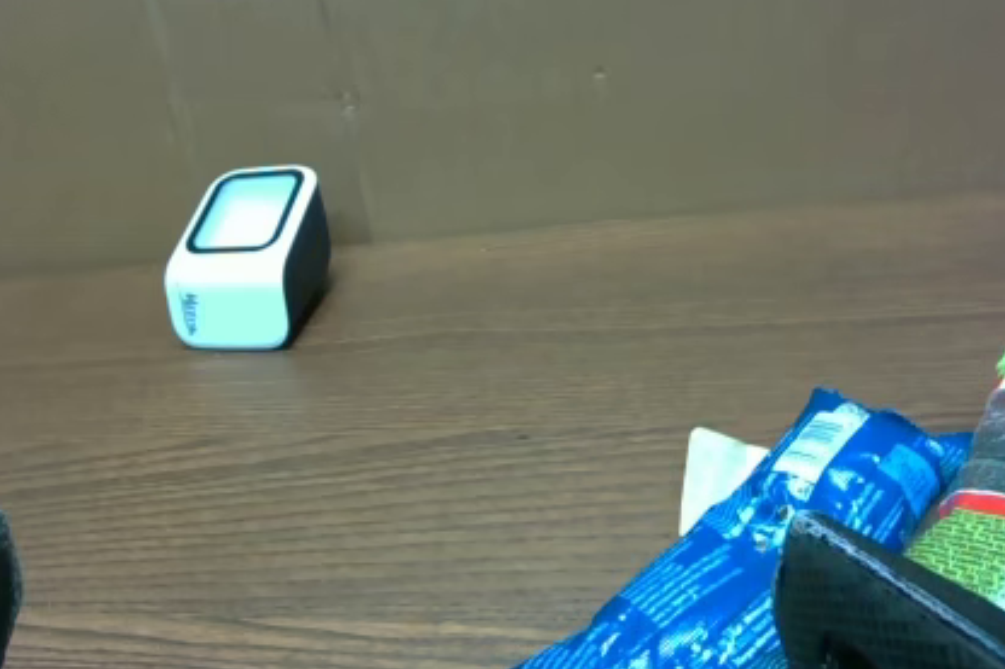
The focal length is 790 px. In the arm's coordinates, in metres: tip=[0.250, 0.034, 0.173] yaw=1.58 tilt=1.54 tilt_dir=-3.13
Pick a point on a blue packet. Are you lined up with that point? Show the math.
Blue packet: at (680, 641)
Spot straight below the gripper: below the picture
Gap right in the picture ≈ 0.064 m
Gap up in the picture ≈ 0.097 m
Picture right, in the arm's axes = (cos(yaw), sin(yaw)) = (cos(1.58), sin(1.58)) = (-0.009, 1.000)
Picture up, in the arm's axes = (-sin(yaw), cos(yaw)) = (-1.000, -0.009)
Move = gap right × picture right + gap up × picture up = 0.064 × (-0.009, 1.000) + 0.097 × (-1.000, -0.009) = (-0.098, 0.063) m
Goal = tip + move = (0.250, 0.034) + (-0.098, 0.063) = (0.152, 0.097) m
Length of the move = √((-0.098)² + 0.063²) = 0.117 m
Lined up (within 0.02 m)? 0.117 ≥ 0.02, so no
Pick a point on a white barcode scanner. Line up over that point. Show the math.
White barcode scanner: at (245, 276)
Spot straight below the gripper: below the picture
Gap right in the picture ≈ -0.125 m
Gap up in the picture ≈ 0.387 m
Picture right, in the arm's axes = (cos(yaw), sin(yaw)) = (cos(1.58), sin(1.58)) = (-0.009, 1.000)
Picture up, in the arm's axes = (-sin(yaw), cos(yaw)) = (-1.000, -0.009)
Move = gap right × picture right + gap up × picture up = -0.125 × (-0.009, 1.000) + 0.387 × (-1.000, -0.009) = (-0.386, -0.128) m
Goal = tip + move = (0.250, 0.034) + (-0.386, -0.128) = (-0.136, -0.094) m
Length of the move = √((-0.386)² + (-0.128)²) = 0.407 m
Lined up before moving (within 0.02 m)? 0.407 ≥ 0.02, so no
